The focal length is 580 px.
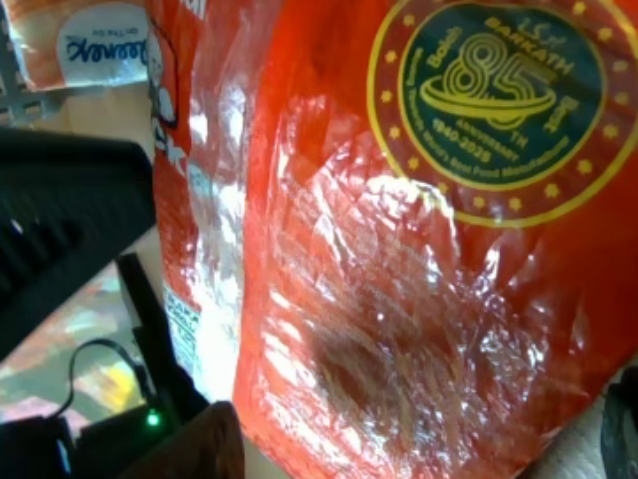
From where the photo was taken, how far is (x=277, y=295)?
3.68 inches

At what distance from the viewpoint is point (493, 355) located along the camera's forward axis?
0.06m

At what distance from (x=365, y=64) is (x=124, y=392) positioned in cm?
52.9

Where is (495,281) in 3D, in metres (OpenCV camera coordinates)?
(0.019, 0.004, 0.059)

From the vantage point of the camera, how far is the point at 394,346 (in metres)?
0.08

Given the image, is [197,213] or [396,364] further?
[197,213]

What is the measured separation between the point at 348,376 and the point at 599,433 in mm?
47

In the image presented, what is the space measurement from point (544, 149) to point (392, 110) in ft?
0.06

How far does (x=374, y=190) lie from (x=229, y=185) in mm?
30

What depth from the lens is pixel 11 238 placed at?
12.6 cm

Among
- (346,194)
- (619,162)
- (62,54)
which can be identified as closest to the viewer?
(619,162)

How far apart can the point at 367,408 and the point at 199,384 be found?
6.2 cm

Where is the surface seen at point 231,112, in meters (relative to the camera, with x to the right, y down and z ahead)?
(-0.012, -0.017, 0.081)

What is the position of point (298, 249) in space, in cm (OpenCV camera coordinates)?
(-0.3, 0.1, 8.3)

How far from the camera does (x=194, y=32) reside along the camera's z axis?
0.08 m

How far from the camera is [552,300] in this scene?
2.18 inches

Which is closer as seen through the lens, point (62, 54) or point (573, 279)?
point (573, 279)

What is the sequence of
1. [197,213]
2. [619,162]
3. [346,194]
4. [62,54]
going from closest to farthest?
[619,162] < [346,194] < [197,213] < [62,54]

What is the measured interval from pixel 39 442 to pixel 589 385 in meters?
0.47

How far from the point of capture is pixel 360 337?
0.266 feet

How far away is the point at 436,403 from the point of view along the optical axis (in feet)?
0.25

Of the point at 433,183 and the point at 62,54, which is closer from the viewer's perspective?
the point at 433,183

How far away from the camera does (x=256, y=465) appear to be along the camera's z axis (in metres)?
0.36
